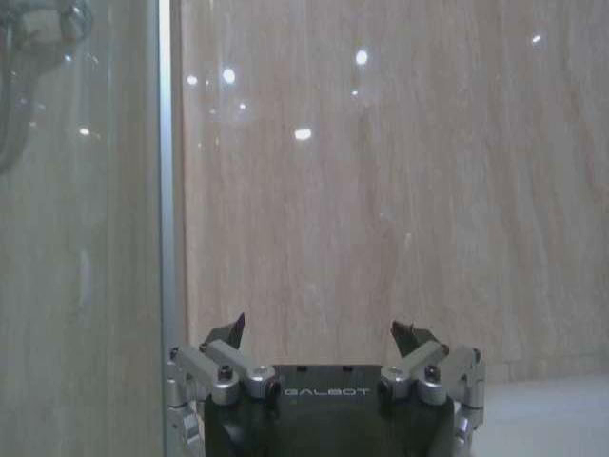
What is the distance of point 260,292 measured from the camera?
51.1 cm

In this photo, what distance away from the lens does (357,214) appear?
0.53 metres

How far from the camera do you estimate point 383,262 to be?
51.0cm

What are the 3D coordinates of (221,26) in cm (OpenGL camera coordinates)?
(-16.9, 31.5, -61.4)

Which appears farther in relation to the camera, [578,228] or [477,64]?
[477,64]

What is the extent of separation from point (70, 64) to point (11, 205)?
223mm

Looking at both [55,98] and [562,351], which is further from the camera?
[55,98]

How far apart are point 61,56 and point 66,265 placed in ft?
1.00

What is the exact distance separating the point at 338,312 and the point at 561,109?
1.590 feet

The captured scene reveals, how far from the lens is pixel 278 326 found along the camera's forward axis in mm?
498

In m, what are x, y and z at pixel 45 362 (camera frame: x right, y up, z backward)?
(-0.433, -0.160, -0.507)

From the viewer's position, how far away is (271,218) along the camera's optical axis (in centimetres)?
53.6

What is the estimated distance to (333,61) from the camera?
589 millimetres

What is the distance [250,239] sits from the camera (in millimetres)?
530

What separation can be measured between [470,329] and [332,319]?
0.22m

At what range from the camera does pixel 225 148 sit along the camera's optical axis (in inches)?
22.26

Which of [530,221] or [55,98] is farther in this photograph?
[55,98]

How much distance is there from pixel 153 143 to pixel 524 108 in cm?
67.2

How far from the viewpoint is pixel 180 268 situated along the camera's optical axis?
20.34 inches

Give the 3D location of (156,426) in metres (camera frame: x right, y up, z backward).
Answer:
(-0.224, -0.217, -0.458)

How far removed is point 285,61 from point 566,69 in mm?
519
